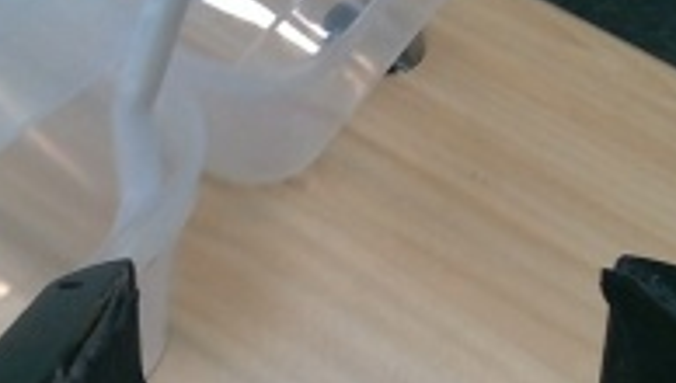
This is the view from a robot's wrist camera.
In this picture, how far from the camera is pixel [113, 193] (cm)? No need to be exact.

It's roughly 28 cm from the lens.

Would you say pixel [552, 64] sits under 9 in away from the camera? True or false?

False.

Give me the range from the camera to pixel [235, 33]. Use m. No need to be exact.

Its depth is about 0.34 m.

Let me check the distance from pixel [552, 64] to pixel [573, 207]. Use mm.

About 86 mm.

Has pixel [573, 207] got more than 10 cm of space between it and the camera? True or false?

True.

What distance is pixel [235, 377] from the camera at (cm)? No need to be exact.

25 cm or so.

